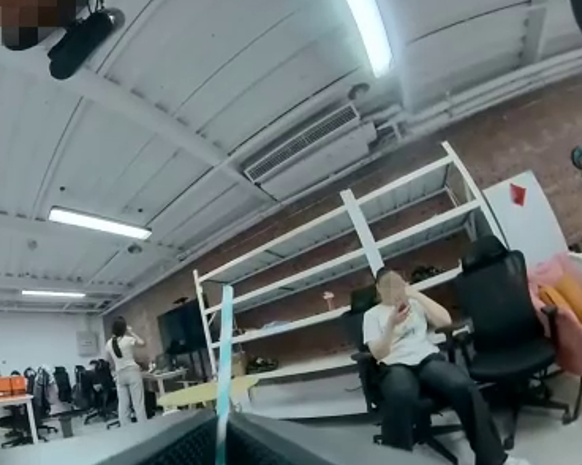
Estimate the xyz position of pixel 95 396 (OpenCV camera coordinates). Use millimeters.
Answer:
(-3006, 2506, 2343)

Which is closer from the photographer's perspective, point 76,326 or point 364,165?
point 364,165

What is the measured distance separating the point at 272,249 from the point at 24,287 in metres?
4.004

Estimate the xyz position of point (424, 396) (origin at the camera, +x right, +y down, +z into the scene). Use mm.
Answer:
(699, 741, 966)

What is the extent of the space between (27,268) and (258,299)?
354.6 cm

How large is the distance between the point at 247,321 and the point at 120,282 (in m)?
3.015

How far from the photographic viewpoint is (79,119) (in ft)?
4.279

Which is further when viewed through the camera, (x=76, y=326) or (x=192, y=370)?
(x=76, y=326)

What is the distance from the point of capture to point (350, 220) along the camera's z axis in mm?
2282

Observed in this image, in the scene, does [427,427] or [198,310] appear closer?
[427,427]

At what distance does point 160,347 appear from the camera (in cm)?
323.2

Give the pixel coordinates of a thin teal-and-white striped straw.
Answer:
(225, 362)

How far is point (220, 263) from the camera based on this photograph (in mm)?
3140

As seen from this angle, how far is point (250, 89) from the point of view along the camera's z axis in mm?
1805

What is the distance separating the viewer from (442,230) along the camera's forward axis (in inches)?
75.62

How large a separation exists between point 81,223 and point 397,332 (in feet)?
8.659

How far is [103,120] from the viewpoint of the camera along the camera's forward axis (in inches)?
56.20

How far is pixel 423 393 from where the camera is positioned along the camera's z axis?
983mm
